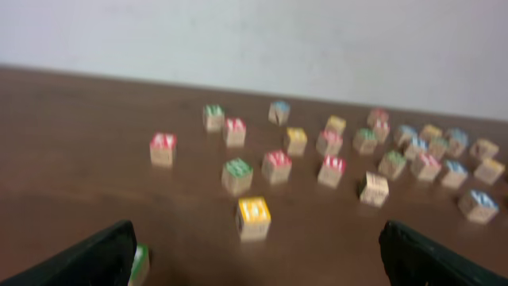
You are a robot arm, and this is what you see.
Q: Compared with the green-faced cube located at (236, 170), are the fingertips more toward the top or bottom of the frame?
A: bottom
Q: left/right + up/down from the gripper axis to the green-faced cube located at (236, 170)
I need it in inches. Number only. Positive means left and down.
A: +1.0, +4.1
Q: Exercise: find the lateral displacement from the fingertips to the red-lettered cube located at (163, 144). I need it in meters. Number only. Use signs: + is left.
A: +0.125
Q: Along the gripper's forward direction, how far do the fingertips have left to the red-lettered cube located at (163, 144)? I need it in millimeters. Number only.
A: 240
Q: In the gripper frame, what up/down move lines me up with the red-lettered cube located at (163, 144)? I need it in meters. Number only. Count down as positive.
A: +0.081
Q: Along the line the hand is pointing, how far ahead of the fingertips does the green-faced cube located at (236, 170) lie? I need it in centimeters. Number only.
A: 20.9
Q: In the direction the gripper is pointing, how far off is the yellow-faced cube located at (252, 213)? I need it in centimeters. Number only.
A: 14.4
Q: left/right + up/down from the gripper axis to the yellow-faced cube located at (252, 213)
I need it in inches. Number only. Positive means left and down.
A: +0.1, +4.6
